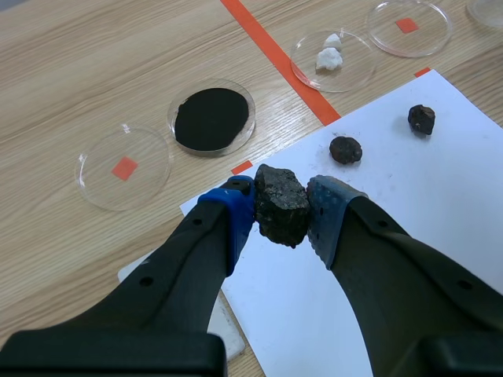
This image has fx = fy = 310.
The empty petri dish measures 0.094m across.
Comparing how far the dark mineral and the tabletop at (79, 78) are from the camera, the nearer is the dark mineral.
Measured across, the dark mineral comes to 0.024m.
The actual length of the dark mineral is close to 0.036m.
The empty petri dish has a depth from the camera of 0.307m.
